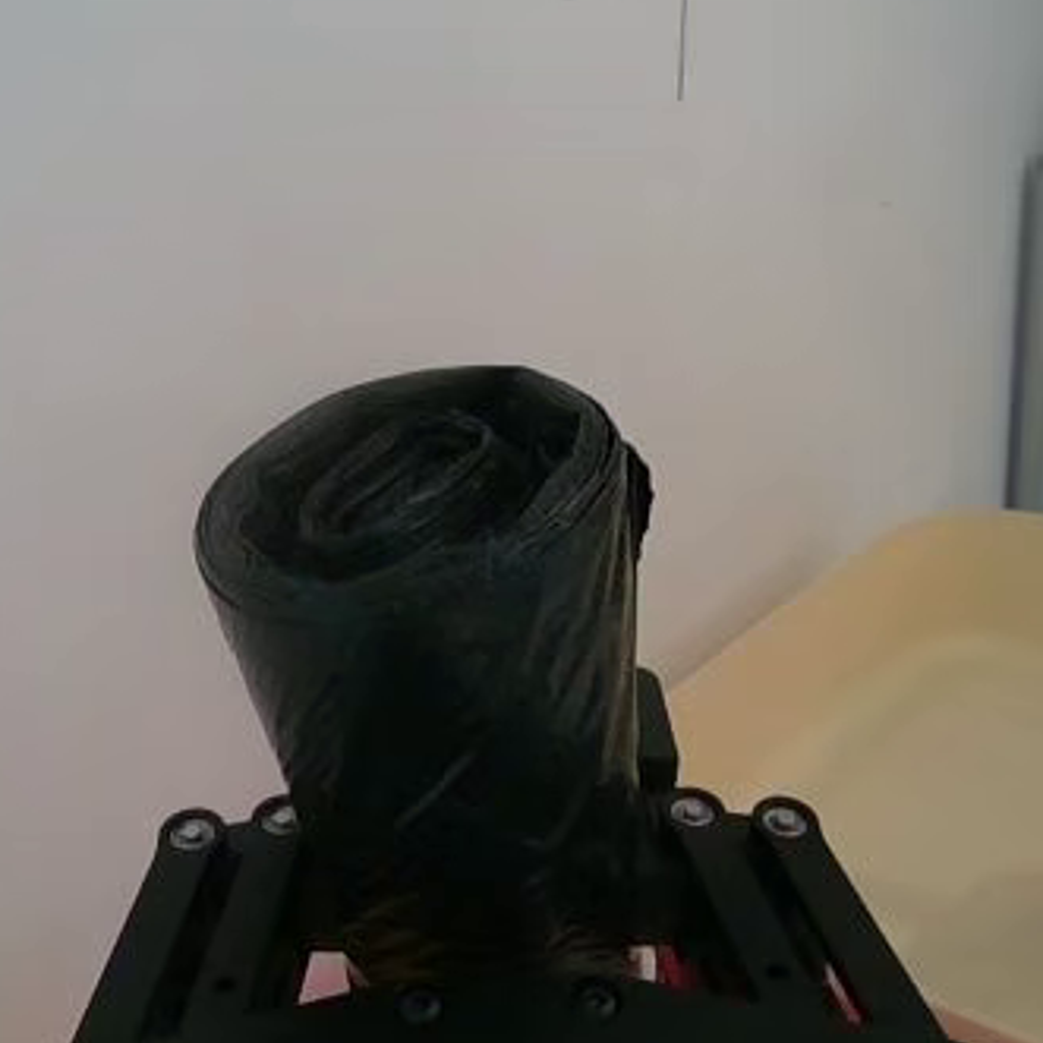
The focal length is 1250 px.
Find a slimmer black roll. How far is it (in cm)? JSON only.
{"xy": [376, 650], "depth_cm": 11.9}
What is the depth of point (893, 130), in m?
0.628
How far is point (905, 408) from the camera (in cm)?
71.6
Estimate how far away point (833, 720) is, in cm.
62.7
